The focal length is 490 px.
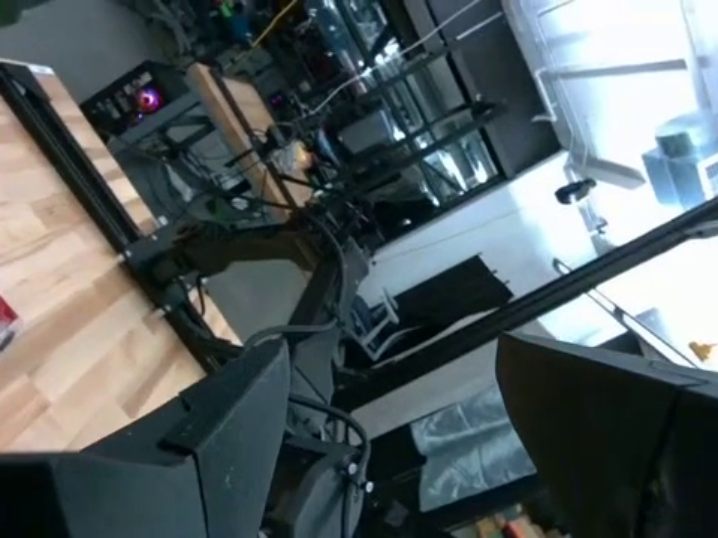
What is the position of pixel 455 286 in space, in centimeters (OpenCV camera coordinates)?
(94.0, 16.9, 477.6)

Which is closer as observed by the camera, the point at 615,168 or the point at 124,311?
the point at 124,311

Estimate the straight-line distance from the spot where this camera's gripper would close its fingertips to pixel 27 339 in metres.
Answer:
0.571

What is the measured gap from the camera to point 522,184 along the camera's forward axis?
17.490 ft

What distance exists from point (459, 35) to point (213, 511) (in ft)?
17.991

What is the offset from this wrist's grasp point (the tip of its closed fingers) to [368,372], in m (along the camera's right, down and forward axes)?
(0.009, 0.164, 0.748)

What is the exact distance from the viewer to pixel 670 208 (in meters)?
3.188

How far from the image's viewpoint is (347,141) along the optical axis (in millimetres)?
3564

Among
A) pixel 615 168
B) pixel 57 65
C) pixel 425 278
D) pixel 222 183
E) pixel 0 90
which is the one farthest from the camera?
pixel 425 278

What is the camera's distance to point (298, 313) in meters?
0.485

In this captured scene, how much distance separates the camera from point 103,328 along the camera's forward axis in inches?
25.90

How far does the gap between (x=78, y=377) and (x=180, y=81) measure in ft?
7.921

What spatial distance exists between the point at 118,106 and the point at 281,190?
3.569 feet

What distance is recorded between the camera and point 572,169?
5237 mm

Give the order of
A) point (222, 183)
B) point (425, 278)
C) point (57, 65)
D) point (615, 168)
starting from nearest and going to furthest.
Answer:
point (57, 65) → point (222, 183) → point (615, 168) → point (425, 278)

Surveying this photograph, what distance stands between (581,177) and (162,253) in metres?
5.176

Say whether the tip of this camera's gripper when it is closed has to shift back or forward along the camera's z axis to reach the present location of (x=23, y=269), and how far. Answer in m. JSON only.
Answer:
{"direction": "forward", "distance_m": 0.463}

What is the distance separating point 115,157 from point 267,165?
2.617 feet

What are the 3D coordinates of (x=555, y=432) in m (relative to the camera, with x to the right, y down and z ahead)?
(0.033, 0.027, 0.081)

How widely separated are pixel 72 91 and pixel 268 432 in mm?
3009

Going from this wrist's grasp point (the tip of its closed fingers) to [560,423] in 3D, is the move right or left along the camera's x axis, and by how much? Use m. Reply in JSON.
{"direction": "right", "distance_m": 0.025}

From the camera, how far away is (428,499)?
108.17 inches

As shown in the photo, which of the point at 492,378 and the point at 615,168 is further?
the point at 615,168

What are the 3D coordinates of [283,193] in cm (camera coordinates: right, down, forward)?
(-33.5, -33.3, 213.5)

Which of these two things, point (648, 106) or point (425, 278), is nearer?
point (648, 106)

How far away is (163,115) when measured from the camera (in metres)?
2.110

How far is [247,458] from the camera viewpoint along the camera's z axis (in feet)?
0.250
